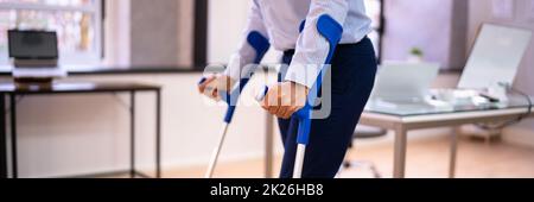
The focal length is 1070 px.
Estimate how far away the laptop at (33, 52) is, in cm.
540.4
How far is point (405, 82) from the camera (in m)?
4.271
